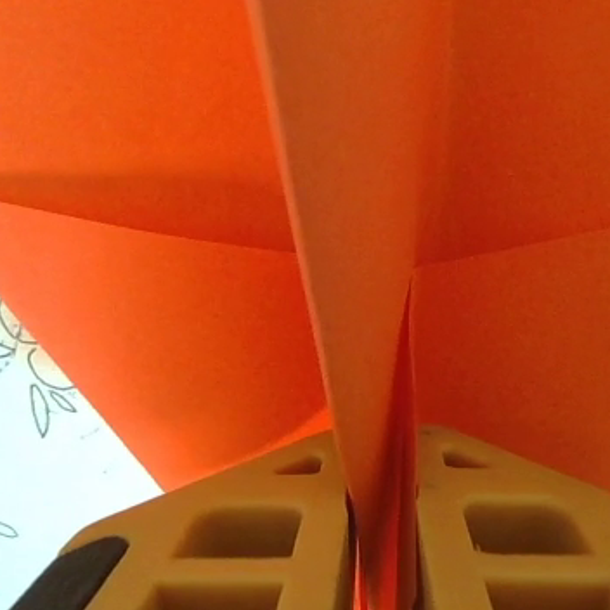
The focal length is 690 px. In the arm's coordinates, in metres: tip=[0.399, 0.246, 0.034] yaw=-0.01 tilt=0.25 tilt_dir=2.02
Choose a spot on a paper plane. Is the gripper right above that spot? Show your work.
Paper plane: at (515, 59)
Where the gripper would land: (382, 462)
Gap right in the picture ≈ 0.015 m
Gap up in the picture ≈ 0.053 m
Picture right, in the arm's axes = (cos(yaw), sin(yaw)) = (cos(-0.01), sin(-0.01)) = (1.000, -0.010)
Picture up, in the arm's axes = (-sin(yaw), cos(yaw)) = (0.010, 1.000)
Move = gap right × picture right + gap up × picture up = 0.015 × (1.000, -0.010) + 0.053 × (0.010, 1.000) = (0.016, 0.053) m
Goal = tip + move = (0.399, 0.246) + (0.016, 0.053) = (0.415, 0.299) m
Distance to move = √(0.016² + 0.053²) = 0.055 m
Lined up (within 0.02 m)? 0.055 ≥ 0.02, so no
